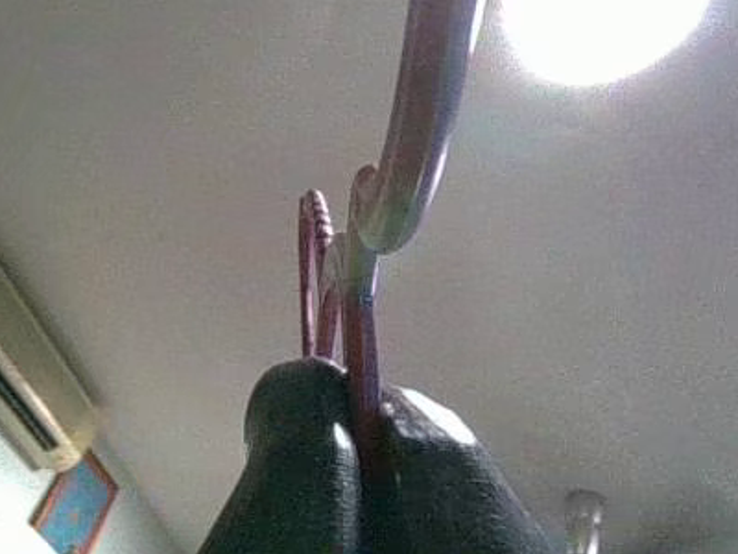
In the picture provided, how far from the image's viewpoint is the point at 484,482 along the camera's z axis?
0.071 m

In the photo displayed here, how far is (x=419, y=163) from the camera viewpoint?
0.232 feet

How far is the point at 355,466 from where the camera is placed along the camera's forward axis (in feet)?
0.241

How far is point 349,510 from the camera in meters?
0.067

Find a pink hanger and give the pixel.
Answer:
[421, 95]

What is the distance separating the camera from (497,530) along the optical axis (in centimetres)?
6.6

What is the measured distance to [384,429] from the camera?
0.265ft

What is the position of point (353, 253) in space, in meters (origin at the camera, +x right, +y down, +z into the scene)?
(-0.002, -0.003, 0.093)

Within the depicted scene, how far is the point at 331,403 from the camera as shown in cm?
8.3

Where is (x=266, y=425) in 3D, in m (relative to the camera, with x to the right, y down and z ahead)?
(-0.011, 0.016, 0.079)

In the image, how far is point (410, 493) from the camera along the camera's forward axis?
0.070 metres
